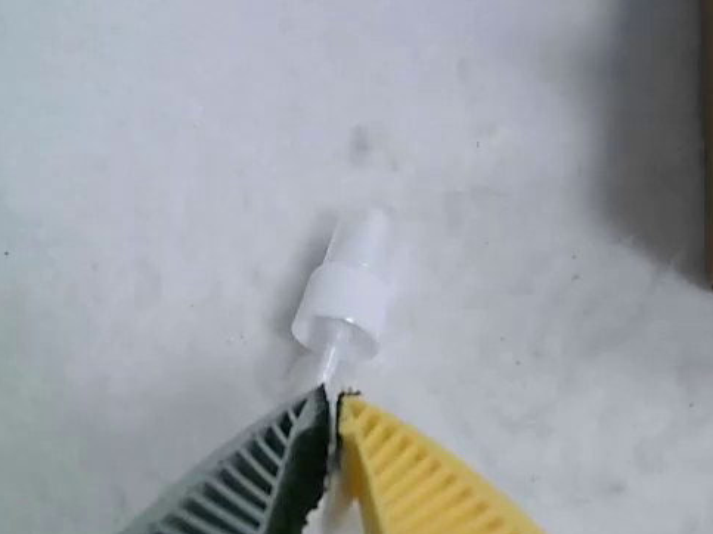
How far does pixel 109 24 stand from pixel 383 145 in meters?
0.113

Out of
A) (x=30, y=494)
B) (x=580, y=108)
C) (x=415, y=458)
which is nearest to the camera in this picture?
(x=415, y=458)

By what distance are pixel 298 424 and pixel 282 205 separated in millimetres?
94

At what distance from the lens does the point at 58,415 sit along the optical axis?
17.2 cm

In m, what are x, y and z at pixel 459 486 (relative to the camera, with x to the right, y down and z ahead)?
(0.016, 0.035, 0.104)

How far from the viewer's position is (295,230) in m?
0.197

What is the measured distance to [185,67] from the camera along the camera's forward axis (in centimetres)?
23.4

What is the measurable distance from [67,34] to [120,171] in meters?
0.068

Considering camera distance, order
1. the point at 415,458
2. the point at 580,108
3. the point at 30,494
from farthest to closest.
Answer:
the point at 580,108, the point at 30,494, the point at 415,458

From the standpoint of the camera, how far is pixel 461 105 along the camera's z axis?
0.722 ft

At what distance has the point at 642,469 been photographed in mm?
158

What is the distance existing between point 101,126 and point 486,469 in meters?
0.161

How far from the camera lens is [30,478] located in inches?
6.44

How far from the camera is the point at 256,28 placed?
242mm

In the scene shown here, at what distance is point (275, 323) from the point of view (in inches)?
7.17

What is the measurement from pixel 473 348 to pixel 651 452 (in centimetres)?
5.0

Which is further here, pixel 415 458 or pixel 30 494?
pixel 30 494

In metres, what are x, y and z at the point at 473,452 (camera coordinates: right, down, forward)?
(0.029, 0.046, 0.162)

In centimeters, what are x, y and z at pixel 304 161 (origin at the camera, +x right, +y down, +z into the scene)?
(-1.6, -3.3, 21.1)

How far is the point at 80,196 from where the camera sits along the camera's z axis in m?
0.207

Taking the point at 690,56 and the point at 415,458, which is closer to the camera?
the point at 415,458

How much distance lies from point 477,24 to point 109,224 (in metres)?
0.142
